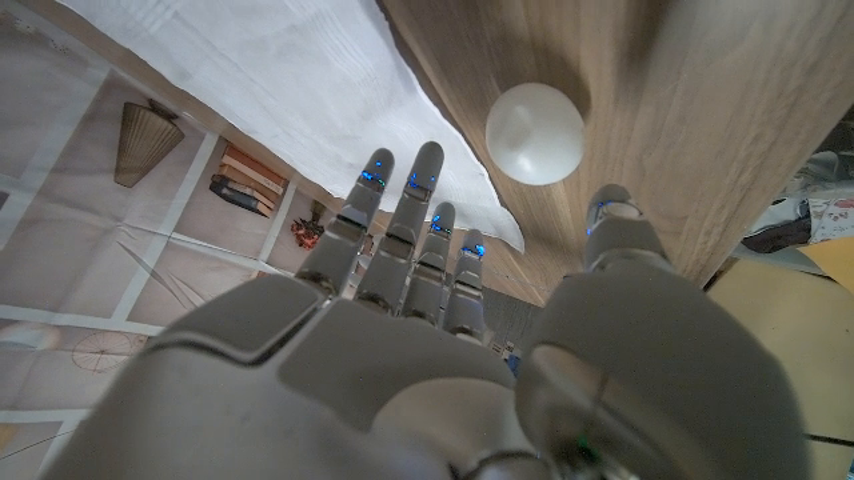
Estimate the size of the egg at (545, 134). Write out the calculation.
Actual span ≈ 4.4 cm
Opposite edges: (486, 134), (583, 134)
Apparent span = 583 − 486 = 97 px
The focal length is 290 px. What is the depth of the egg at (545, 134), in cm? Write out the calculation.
Distance from the camera = focal length × actual span ÷ apparent span = 290 × 4.4 ÷ 97 = 13.2 cm
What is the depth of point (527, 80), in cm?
15.5
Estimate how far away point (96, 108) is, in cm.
42.8
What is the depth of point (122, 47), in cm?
36.4
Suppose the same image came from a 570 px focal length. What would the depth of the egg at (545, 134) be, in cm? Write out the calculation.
Distance from the camera = focal length × actual span ÷ apparent span = 570 × 4.4 ÷ 97 = 25.9 cm
